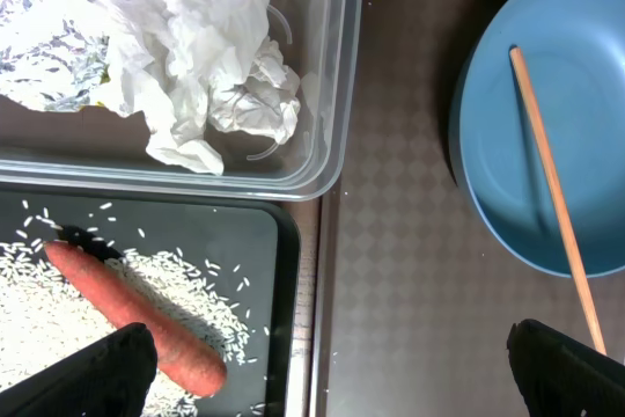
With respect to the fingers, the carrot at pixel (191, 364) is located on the left.
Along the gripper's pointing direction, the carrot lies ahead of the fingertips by 90 mm.
